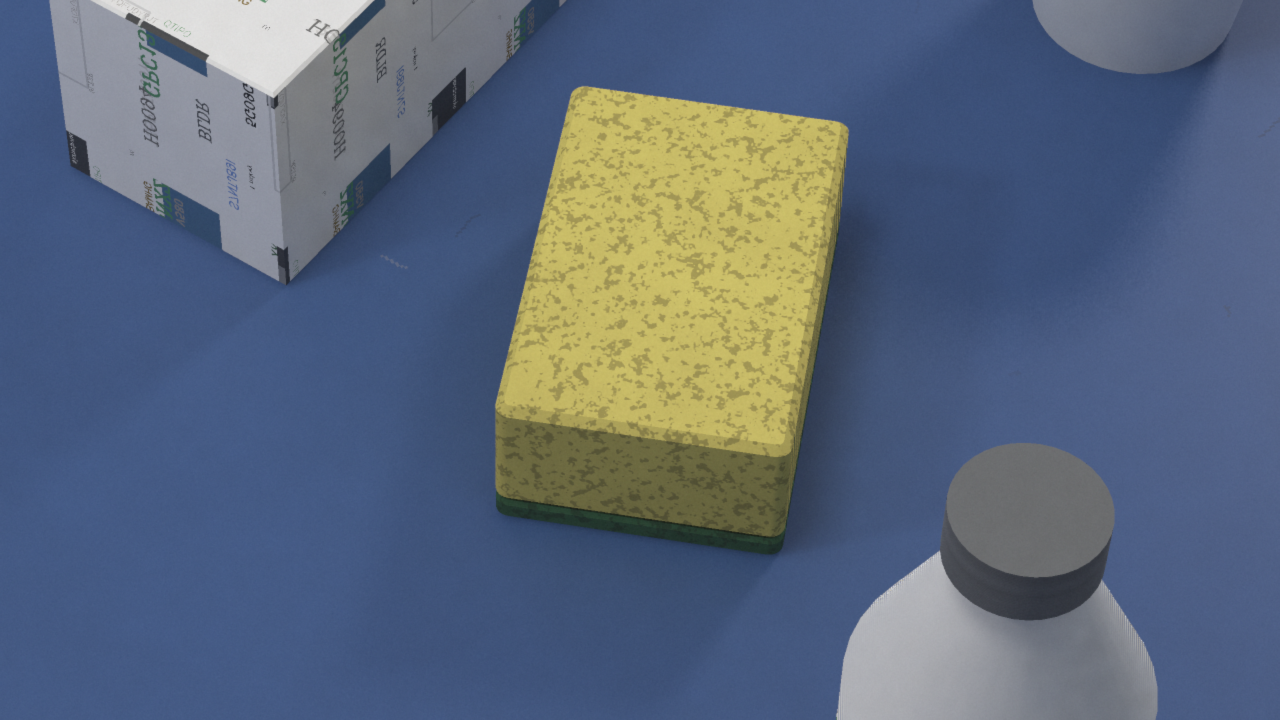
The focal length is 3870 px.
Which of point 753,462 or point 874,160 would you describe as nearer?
point 753,462

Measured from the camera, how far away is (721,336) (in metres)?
0.894

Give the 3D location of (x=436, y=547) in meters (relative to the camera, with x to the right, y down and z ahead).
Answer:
(-0.048, 0.044, 0.903)

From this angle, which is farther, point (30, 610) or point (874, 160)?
point (874, 160)

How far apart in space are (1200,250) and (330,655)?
0.247 m

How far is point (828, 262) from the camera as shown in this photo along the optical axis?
36.59 inches

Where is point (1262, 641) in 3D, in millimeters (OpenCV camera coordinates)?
(144, 65, 892)

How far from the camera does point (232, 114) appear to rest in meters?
0.915

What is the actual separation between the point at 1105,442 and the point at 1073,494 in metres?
0.241

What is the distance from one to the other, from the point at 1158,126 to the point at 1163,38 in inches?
0.89

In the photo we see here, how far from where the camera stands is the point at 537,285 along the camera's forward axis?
2.960 ft

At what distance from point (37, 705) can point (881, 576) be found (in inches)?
7.73

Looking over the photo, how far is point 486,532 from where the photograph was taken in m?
0.906

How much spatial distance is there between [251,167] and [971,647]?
29.1cm

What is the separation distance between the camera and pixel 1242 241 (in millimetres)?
970

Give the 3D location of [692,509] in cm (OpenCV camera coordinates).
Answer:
(1.2, 3.5, 89.4)

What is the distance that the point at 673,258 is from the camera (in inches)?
35.77

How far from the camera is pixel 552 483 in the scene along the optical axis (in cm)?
89.6

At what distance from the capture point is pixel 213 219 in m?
0.951

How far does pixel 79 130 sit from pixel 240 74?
7.4cm

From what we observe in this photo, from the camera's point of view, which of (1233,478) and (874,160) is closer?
(1233,478)
